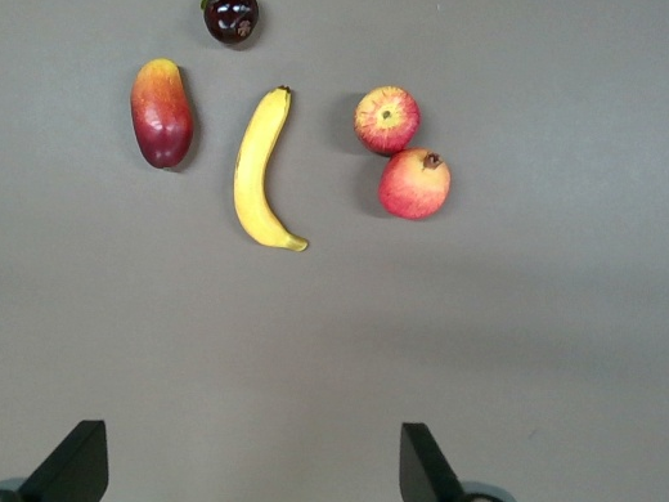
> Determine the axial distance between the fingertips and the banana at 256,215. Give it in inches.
16.9
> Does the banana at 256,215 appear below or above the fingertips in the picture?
Above
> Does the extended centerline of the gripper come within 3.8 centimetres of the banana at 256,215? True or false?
False
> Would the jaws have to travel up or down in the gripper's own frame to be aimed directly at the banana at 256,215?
up
